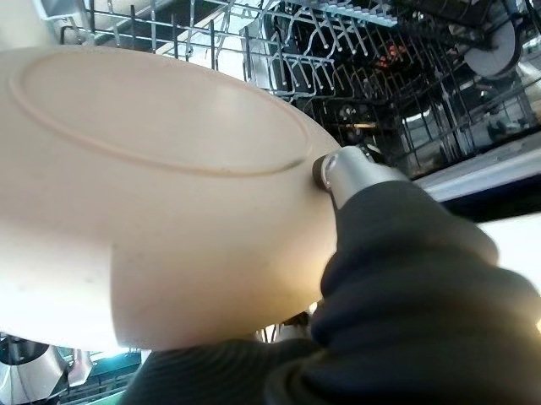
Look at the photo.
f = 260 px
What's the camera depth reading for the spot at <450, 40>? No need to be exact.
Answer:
Roughly 12 inches
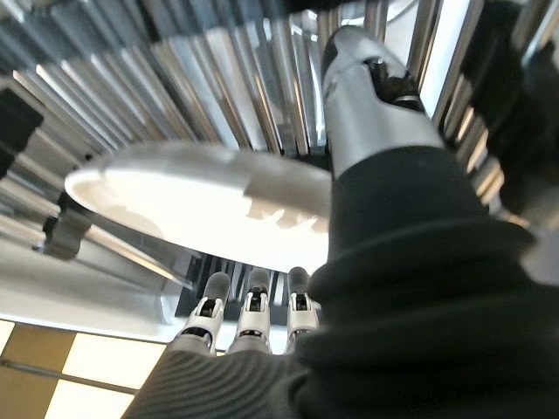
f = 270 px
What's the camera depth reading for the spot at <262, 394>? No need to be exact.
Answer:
Roughly 2 inches
